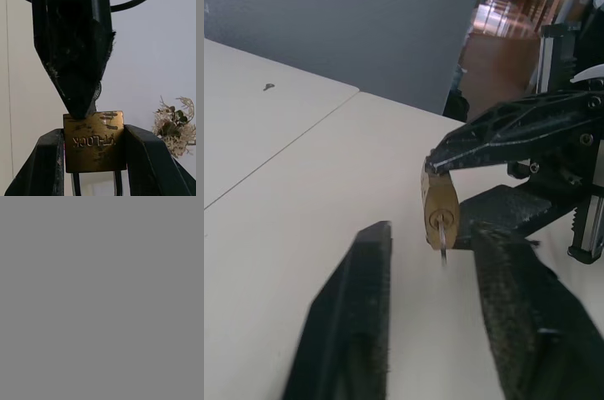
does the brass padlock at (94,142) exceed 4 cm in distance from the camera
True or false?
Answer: True
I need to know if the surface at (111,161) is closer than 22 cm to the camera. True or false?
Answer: True
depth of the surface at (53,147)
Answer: 7.8 cm
